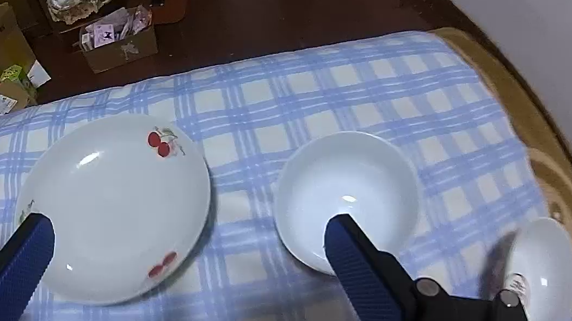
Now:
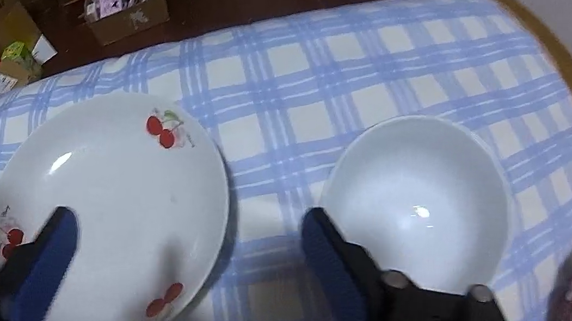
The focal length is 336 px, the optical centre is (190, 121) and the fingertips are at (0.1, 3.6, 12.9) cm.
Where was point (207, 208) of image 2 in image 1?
[193, 201]
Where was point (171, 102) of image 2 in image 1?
[168, 122]
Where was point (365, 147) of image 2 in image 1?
[307, 153]
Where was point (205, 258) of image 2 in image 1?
[191, 236]
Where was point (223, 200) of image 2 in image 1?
[206, 195]
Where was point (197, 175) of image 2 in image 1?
[186, 177]
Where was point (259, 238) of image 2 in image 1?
[233, 221]
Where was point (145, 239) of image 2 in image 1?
[147, 223]
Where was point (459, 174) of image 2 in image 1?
[385, 175]
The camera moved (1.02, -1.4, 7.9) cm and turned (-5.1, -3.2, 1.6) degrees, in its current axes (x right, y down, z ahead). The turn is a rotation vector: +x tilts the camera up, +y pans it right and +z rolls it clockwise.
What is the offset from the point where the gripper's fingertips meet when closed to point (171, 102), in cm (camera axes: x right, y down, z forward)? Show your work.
In image 1: (168, 122)
Lens distortion: small
Corrected for the turn = (168, 122) rotated by (5.1, 3.2, -1.6) degrees = (186, 92)
Shift in x = 186 − 171 = 15 px
Pixels from centre = 186 − 190 = -4 px
Depth = (focal length × move right − pixels from centre × move ahead) / shift = (336 × 1.02 − (-4) × 7.9) / 15 = (342.72 − (-31.6)) / 15 = 374.32 / 15 = 25.0 cm
Right of the camera = (x − centre x) × depth / focal length = (171 − 190) × 25.0 / 336 = -1.4 cm
Down from the camera = (y − centre y) × depth / focal length = (102 − 121) × 25.0 / 336 = -1.4 cm
From the fingertips = (right, down, depth) − fingertips = (-1.4, -1.4, 25.0) − (0.1, 3.6, 12.9) = (-1.5, -5.0, 12.1) cm
If I closed now, would that point be between the fingertips? no
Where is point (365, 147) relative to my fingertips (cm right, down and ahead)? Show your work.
In image 1: (307, 153)
Lens distortion: too large to triangulate
Estimated depth ≈ 16.4 cm
Right of the camera ≈ 9.5 cm
Down from the camera ≈ 1.4 cm
From the fingertips = (right, down, depth) − fingertips = (9.5, 1.4, 16.4) − (0.1, 3.6, 12.9) = (9.4, -2.2, 3.5) cm
If I closed now, would that point be between the fingertips? no
